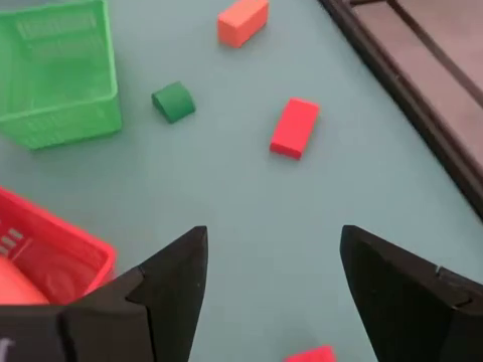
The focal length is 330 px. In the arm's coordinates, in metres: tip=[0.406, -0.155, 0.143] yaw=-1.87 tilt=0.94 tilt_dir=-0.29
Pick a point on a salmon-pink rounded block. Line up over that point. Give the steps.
Salmon-pink rounded block: pixel (2, 282)
Where the gripper would land: (261, 317)
Gap right in the picture ≈ -0.170 m
Gap up in the picture ≈ 0.015 m
Picture right, in the arm's axes = (cos(yaw), sin(yaw)) = (cos(-1.87), sin(-1.87)) = (-0.295, -0.956)
Picture up, in the arm's axes = (-sin(yaw), cos(yaw)) = (0.956, -0.295)
Move = gap right · picture right + gap up · picture up = -0.170 · (-0.295, -0.956) + 0.015 · (0.956, -0.295) = (0.064, 0.158) m
Target = tip + move = (0.406, -0.155) + (0.064, 0.158) = (0.470, 0.003) m
Distance to move = √(0.064² + 0.158²) = 0.170 m
Already lined up (within 0.02 m)? 0.170 ≥ 0.02, so no
